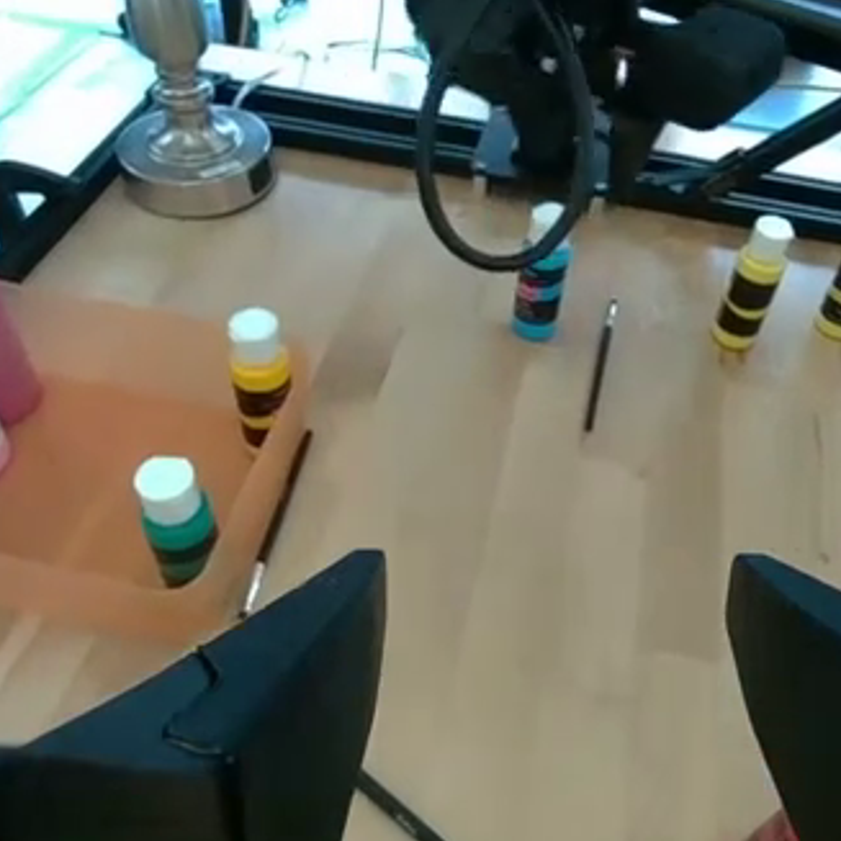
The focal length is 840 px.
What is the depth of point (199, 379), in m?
0.541
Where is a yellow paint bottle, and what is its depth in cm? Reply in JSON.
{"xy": [759, 268], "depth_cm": 57.9}
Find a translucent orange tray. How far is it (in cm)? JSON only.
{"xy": [11, 561], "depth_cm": 39.1}
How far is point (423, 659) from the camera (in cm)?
44.5
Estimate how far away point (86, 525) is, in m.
0.484
